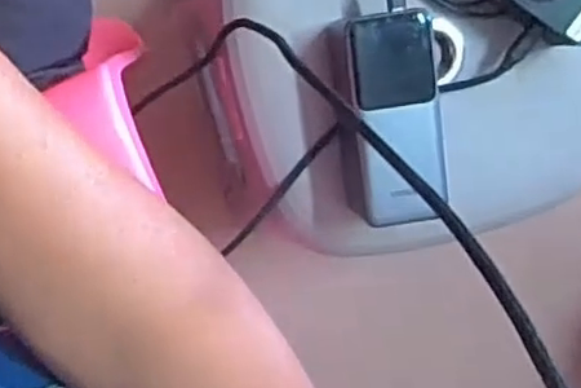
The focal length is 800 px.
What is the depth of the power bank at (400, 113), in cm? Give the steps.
Endpoints: (379, 12), (406, 223)
Physical size ≈ 13.4 cm
Size in the image = √((406 − 379)² + (223 − 12)²) = 213 px
Depth = focal length × physical size / size in the image = 800 × 13.4 / 213 = 50.3 cm
